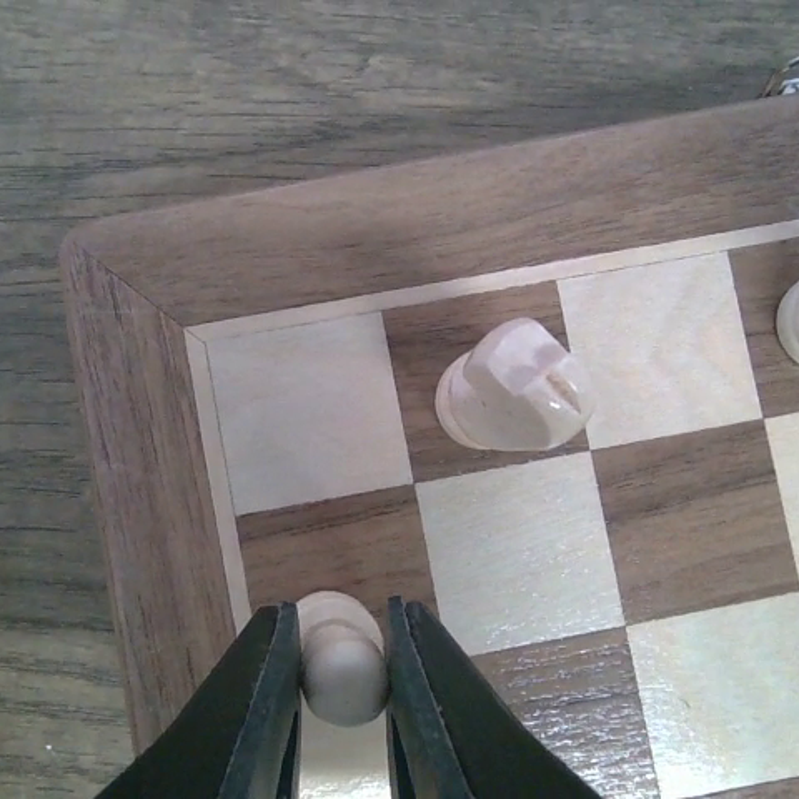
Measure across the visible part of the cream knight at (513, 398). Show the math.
Actual size ≈ 1.5 cm
Edges: (472, 350), (554, 446)
Size in pixels = √((554 − 472)² + (446 − 350)²) = 126 px
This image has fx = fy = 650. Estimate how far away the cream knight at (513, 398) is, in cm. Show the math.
Depth = focal length × actual size ÷ size in pixels = 650 × 1.5 ÷ 126 = 7.7 cm
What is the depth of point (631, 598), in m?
0.109
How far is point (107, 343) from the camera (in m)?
0.112
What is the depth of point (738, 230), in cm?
11.3
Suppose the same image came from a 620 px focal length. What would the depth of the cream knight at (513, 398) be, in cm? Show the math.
Depth = focal length × actual size ÷ size in pixels = 620 × 1.5 ÷ 126 = 7.4 cm
